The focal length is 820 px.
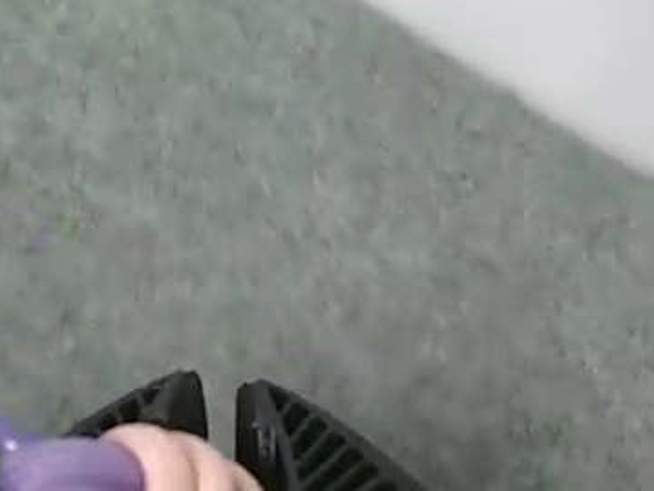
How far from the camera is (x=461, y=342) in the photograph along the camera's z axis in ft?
1.037

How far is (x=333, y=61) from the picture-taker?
34.7 cm

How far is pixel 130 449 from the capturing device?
9.8 centimetres

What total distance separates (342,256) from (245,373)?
60 mm

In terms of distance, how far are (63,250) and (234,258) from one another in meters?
0.060

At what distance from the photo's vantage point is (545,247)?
1.136ft

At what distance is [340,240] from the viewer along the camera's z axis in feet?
1.034

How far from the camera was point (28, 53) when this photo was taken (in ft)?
0.991

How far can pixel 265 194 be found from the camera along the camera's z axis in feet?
1.024

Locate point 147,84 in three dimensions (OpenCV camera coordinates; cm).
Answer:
(-6.9, -6.2, 31.3)

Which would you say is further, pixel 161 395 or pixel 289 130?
pixel 289 130

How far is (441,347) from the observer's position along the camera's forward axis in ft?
1.024

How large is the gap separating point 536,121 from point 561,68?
0.109 ft

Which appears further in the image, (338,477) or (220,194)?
(220,194)

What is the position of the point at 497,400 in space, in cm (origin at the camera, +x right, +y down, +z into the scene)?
(6.4, 5.8, 31.2)

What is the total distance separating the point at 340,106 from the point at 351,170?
29 mm

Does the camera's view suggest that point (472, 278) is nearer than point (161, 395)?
No

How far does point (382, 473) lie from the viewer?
0.105 meters

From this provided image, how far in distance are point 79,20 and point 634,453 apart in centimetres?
27.1

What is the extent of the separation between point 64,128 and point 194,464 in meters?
0.222

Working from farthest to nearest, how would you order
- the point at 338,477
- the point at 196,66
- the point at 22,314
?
the point at 196,66, the point at 22,314, the point at 338,477

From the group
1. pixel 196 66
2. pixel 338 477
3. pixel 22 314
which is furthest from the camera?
pixel 196 66

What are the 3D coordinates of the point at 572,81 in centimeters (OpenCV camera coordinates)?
(11.3, -7.6, 38.7)
